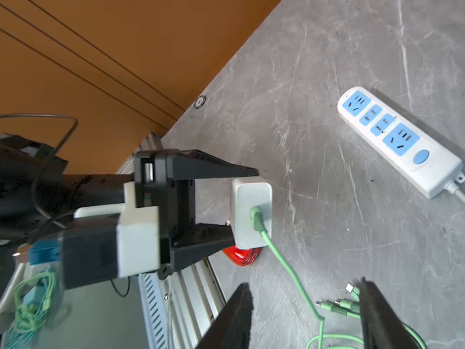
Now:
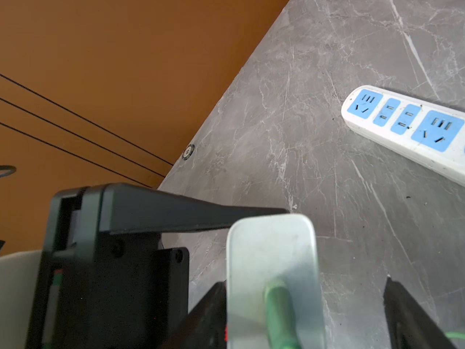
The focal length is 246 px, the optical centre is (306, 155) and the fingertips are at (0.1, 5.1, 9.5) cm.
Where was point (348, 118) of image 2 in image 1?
[341, 112]
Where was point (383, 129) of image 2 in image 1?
[365, 128]
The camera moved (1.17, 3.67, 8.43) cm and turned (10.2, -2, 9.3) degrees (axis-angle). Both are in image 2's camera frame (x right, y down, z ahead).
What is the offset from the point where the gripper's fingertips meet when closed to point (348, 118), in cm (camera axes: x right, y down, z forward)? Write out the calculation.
Same point in image 1: (341, 112)
Lens distortion: small
Without the rotation = (341, 112) rotated by (-10.2, 2, -9.3) degrees = (345, 150)
Disparity in y = 150 - 118 = 32 px
Pixels from centre = 150 - 155 = -5 px
Depth = (focal length × move down - pixels from centre × move ahead) / disparity = (246 × 3.67 - (-5) × 8.43) / 32 = (902.82 - (-42.15)) / 32 = 944.97 / 32 = 29.5 cm
Right of the camera ≈ 5.0 cm
Down from the camera ≈ -4.1 cm
From the fingertips = (right, down, depth) - fingertips = (5.0, -4.1, 29.5) - (0.1, 5.1, 9.5) = (4.9, -9.2, 20.0) cm
Would closing now pinch that exact spot? no
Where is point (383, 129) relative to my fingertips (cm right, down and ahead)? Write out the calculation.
Same point in image 1: (365, 128)
Lens distortion: small
Without the rotation = (365, 128) rotated by (-10.2, 2, -9.3) degrees = (372, 162)
Disparity in y = 162 - 129 = 33 px
Pixels from centre = 162 - 155 = 7 px
Depth = (focal length × move down - pixels from centre × move ahead) / disparity = (246 × 3.67 - 7 × 8.43) / 33 = (902.82 - 59.01) / 33 = 843.81 / 33 = 25.6 cm
Right of the camera ≈ 8.1 cm
Down from the camera ≈ -2.5 cm
From the fingertips = (right, down, depth) - fingertips = (8.1, -2.5, 25.6) - (0.1, 5.1, 9.5) = (8.0, -7.6, 16.1) cm
Would closing now pinch that exact spot? no
